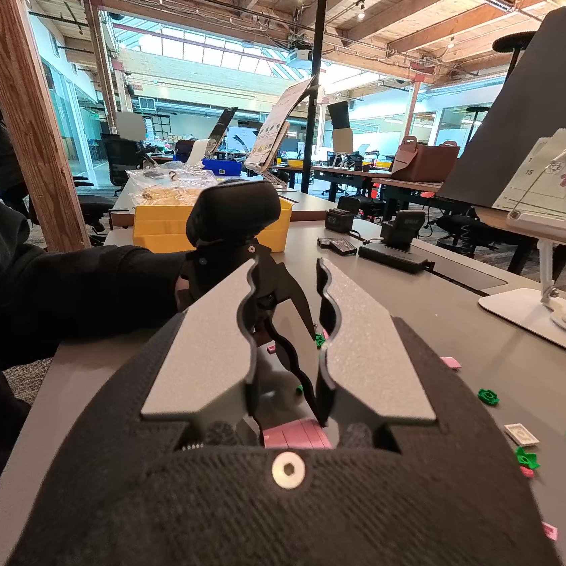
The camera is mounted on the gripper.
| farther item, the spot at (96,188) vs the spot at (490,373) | spot at (96,188) |
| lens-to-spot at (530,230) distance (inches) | 13.1 |
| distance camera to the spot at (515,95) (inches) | 15.5 |
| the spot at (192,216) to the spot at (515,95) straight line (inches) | 20.3 |
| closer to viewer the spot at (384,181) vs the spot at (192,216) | spot at (192,216) |
